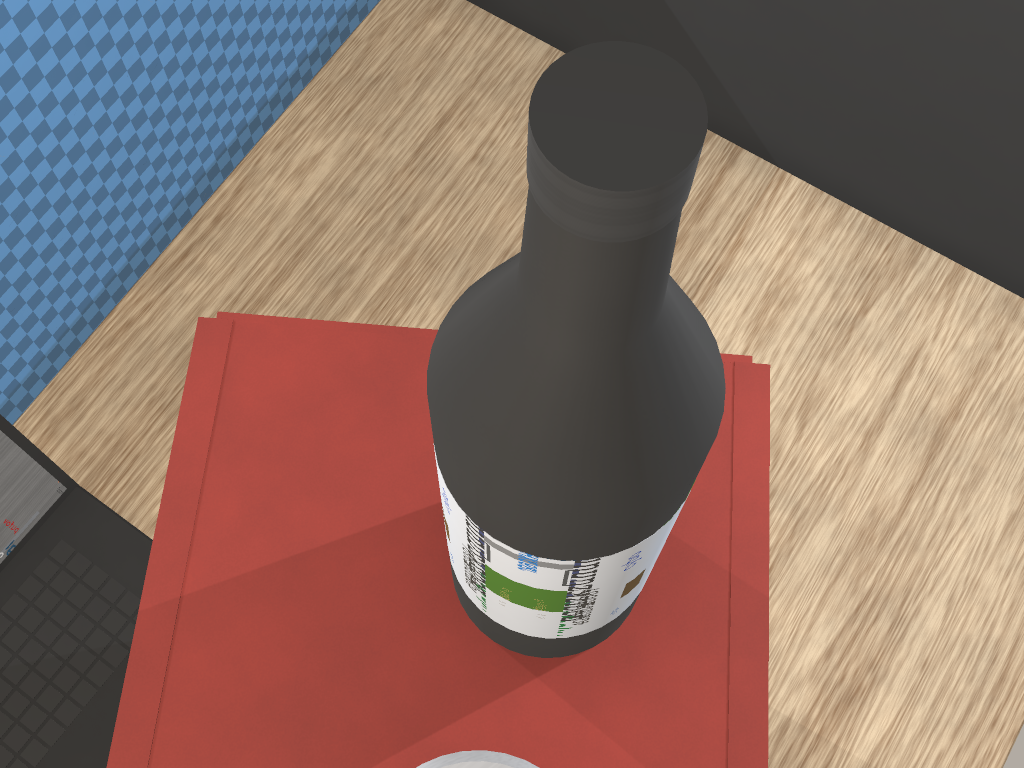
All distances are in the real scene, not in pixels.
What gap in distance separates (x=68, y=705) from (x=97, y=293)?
41.5 centimetres

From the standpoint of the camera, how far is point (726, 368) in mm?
515

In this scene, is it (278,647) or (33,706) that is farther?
(33,706)

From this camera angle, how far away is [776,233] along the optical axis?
1.176m

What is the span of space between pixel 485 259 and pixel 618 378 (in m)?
0.907

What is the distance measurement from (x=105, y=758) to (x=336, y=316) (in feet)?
1.403

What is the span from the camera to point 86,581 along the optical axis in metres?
1.025

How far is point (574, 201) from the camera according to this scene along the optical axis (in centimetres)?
20.5

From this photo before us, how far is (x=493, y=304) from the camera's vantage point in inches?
10.81

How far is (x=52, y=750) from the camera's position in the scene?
0.974 meters

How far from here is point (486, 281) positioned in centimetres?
29.3

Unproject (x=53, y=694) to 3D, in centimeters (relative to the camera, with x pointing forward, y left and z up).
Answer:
(98.9, 37.1, -25.2)

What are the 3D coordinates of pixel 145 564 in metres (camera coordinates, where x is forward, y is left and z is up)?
(1.032, 0.310, -0.153)

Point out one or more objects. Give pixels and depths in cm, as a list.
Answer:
- bottle [579, 363]: 25.9 cm

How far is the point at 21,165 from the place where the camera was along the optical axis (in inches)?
39.44

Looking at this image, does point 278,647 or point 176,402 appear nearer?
point 278,647

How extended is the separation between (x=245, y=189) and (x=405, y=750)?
83.2cm

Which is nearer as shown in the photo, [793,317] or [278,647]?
[278,647]
